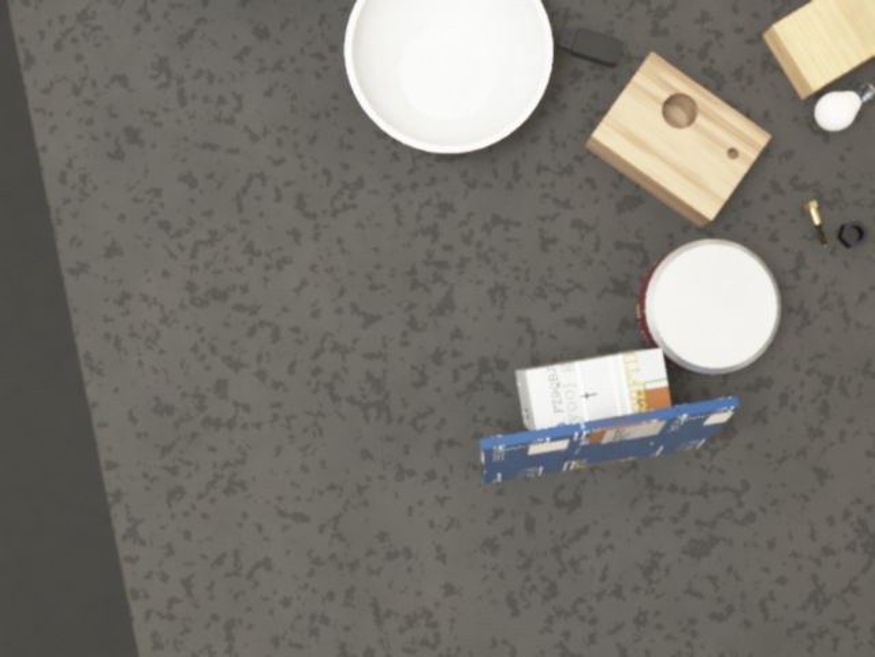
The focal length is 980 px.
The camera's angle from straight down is 2°.
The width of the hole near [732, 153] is 8 mm.
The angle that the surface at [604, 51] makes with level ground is 1°.
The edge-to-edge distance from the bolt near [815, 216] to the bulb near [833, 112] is 46 mm.
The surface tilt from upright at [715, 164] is 90°.
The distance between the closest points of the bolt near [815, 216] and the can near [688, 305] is 47 mm.
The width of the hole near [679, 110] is 23 mm.
